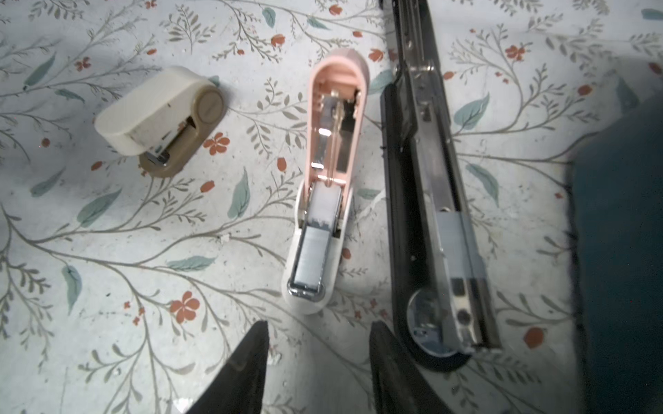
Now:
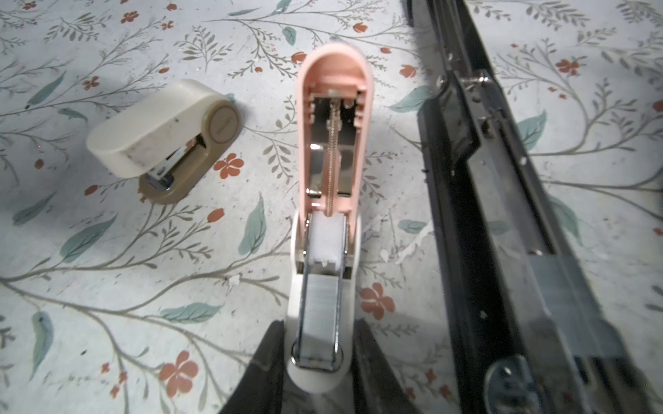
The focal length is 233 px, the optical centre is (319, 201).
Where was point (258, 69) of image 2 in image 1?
[240, 52]
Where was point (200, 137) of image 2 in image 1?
[190, 118]
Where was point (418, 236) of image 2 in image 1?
[373, 201]
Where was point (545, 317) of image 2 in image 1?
[440, 253]
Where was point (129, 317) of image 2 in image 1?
[142, 268]
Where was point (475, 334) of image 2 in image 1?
[406, 271]
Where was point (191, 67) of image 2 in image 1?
[177, 49]
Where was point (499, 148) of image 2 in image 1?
[434, 129]
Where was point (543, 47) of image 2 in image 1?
[497, 33]
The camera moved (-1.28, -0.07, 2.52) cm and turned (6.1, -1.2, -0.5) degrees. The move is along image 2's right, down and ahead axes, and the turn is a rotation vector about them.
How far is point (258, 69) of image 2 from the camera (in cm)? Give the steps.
In image 1: (240, 52)
Lens distortion: small, but non-square pixels can throw off triangulation
Depth ≈ 16.9 cm
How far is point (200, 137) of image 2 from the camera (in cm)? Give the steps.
In image 1: (190, 118)
Lens distortion: small
Without the rotation = (190, 118) rotated by (-6.1, 1.2, 0.5) degrees = (201, 145)
Disparity in y = 145 - 137 = 8 px, too small to triangulate
Depth ≈ 12.9 cm
